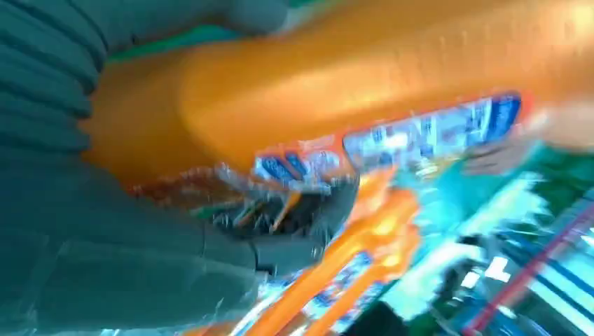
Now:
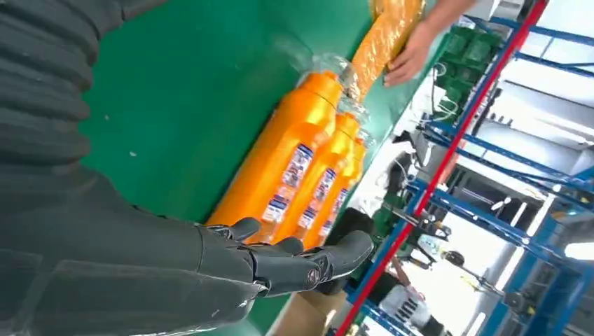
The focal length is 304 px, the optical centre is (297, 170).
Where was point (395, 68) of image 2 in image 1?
[482, 155]
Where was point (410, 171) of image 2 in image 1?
[471, 282]
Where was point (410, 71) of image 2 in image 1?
[502, 163]
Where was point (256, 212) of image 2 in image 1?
hidden
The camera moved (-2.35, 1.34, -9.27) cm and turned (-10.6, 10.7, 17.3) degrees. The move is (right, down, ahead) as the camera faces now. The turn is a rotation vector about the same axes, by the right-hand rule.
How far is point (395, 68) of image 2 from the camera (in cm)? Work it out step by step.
Same point in image 1: (482, 155)
Lens distortion: small
Corrected for the turn = (482, 155) rotated by (10.6, -10.7, -17.3) degrees = (398, 58)
Disparity in y = 58 − 68 = -10 px
Pixels from centre = 58 − 170 = -112 px
Depth = (focal length × move down − pixels from centre × move ahead) / disparity = (304 × 1.34 − (-112) × (-9.27)) / (-10) = (407.36 − 1038.24) / (-10) = -630.88 / (-10) = 63.1 cm
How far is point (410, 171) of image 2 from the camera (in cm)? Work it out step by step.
Same point in image 1: (471, 282)
Lens distortion: small
Corrected for the turn = (471, 282) rotated by (10.6, -10.7, -17.3) degrees = (412, 174)
Disparity in y = 174 − 171 = 3 px, too small to triangulate
Depth by eye ≈ 126.2 cm
